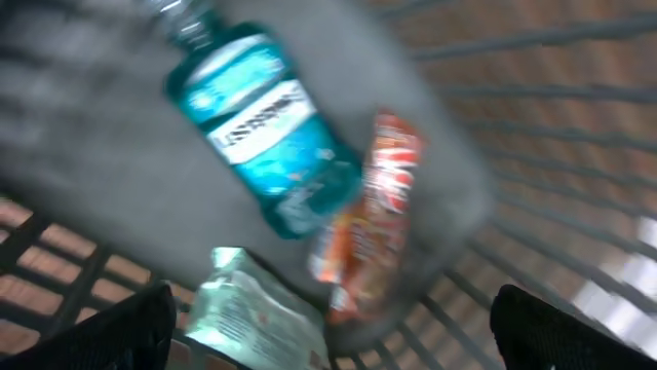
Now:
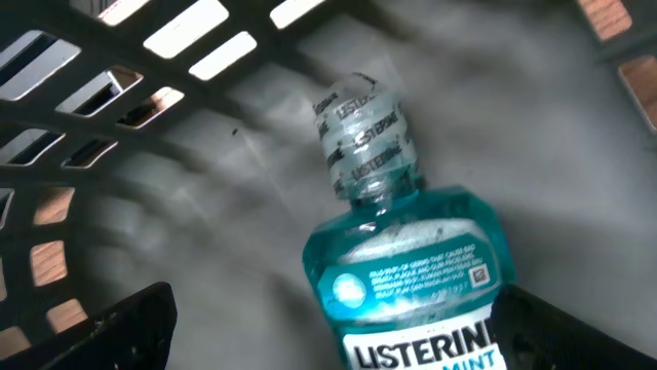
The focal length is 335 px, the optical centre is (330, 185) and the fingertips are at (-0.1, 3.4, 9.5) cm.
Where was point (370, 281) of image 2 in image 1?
[211, 88]
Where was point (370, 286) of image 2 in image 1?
[213, 92]
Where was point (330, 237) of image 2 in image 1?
[177, 71]
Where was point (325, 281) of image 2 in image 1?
[184, 100]
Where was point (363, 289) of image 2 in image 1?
[210, 96]
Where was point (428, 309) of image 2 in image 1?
[254, 93]
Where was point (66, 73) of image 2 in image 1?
out of view
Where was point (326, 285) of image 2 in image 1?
[186, 102]
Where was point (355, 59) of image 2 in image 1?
out of view
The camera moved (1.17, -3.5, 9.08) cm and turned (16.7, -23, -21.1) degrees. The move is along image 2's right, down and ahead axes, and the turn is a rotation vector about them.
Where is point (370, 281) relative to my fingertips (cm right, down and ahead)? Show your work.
Same point in image 1: (211, 88)
Lens distortion: small
Without the rotation = (211, 88) rotated by (-16.7, 23, 21.1) degrees = (372, 180)
Shift in y = 180 - 281 = -101 px
Pixels from centre = 180 - 185 = -5 px
Depth = (focal length * move down - pixels from centre * move ahead) / shift = (335 * (-3.5) - (-5) * 9.08) / (-101) = (-1172.5 - (-45.4)) / (-101) = -1127.1 / (-101) = 11.2 cm
Right of the camera = (x - centre x) * depth / focal length = (370 - 330) * 11.2 / 335 = 1.3 cm
Down from the camera = (y - centre y) * depth / focal length = (281 - 185) * 11.2 / 335 = 3.2 cm
From the fingertips = (right, down, depth) - fingertips = (1.3, 3.2, 11.2) - (-0.1, 3.4, 9.5) = (1.4, -0.2, 1.7) cm
Between the fingers? no
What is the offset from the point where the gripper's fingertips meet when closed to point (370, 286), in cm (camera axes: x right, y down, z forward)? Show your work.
Same point in image 1: (213, 92)
Lens distortion: small
Without the rotation = (213, 92) rotated by (-16.7, 23, 21.1) degrees = (372, 184)
Shift in y = 184 - 286 = -102 px
Pixels from centre = 184 - 185 = -1 px
Depth = (focal length * move down - pixels from centre * move ahead) / shift = (335 * (-3.5) - (-1) * 9.08) / (-102) = (-1172.5 - (-9.08)) / (-102) = -1163.42 / (-102) = 11.4 cm
Right of the camera = (x - centre x) * depth / focal length = (370 - 330) * 11.4 / 335 = 1.4 cm
Down from the camera = (y - centre y) * depth / focal length = (286 - 185) * 11.4 / 335 = 3.4 cm
From the fingertips = (right, down, depth) - fingertips = (1.4, 3.4, 11.4) - (-0.1, 3.4, 9.5) = (1.5, 0.0, 1.9) cm
Between the fingers? no
